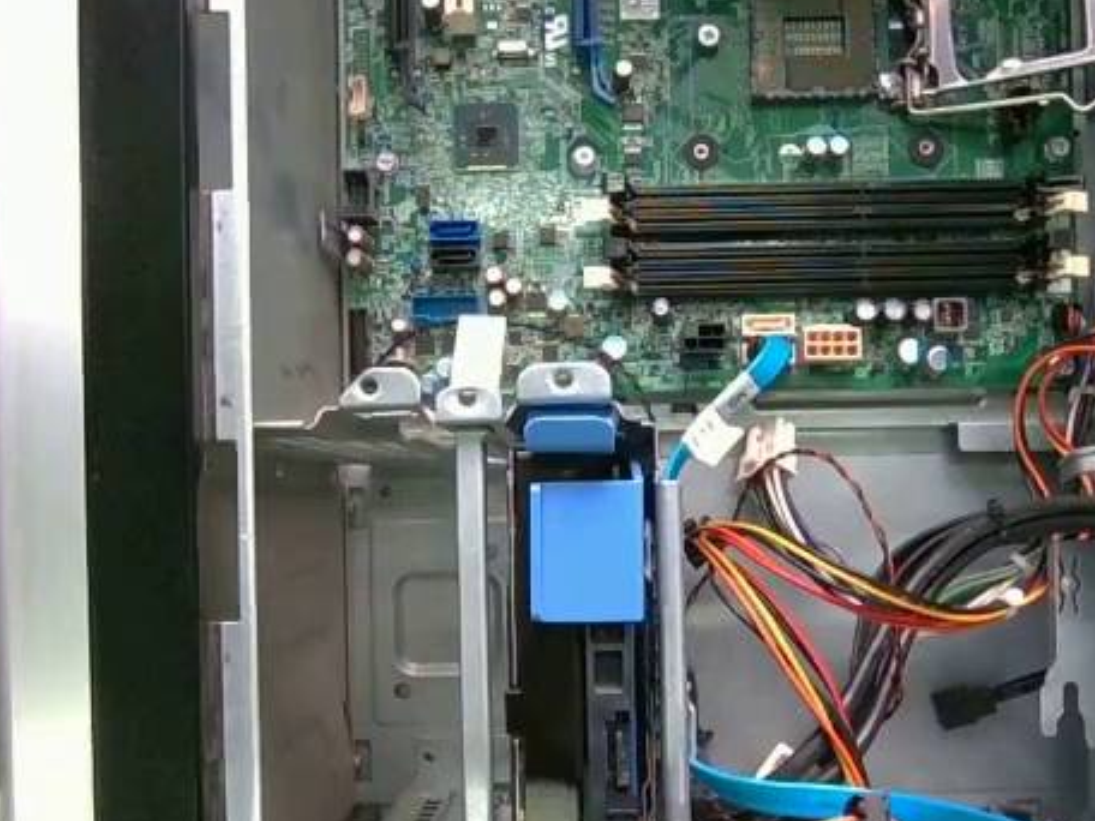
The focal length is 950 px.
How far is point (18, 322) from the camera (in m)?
0.34
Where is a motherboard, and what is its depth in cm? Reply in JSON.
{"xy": [635, 140], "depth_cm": 31.7}
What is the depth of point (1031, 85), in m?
0.31
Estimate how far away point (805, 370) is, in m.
0.32
